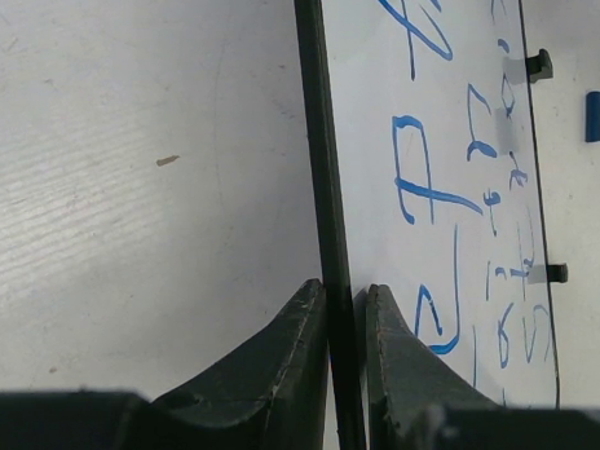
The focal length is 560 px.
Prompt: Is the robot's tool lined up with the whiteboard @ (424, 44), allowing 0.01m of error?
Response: No.

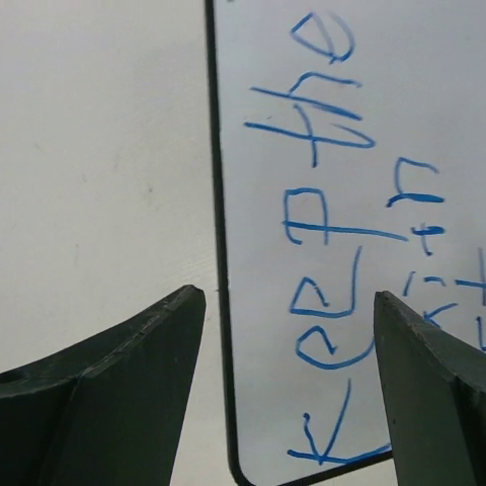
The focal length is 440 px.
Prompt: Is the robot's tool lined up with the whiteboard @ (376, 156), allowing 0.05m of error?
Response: No.

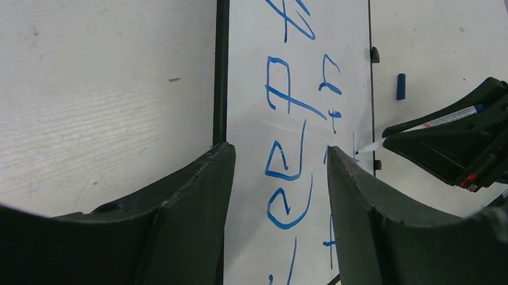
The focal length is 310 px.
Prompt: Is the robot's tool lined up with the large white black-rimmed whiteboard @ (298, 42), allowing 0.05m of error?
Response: Yes.

